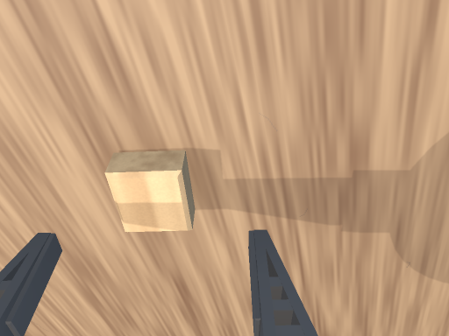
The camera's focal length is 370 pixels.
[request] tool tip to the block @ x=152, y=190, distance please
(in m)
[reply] 0.014 m.
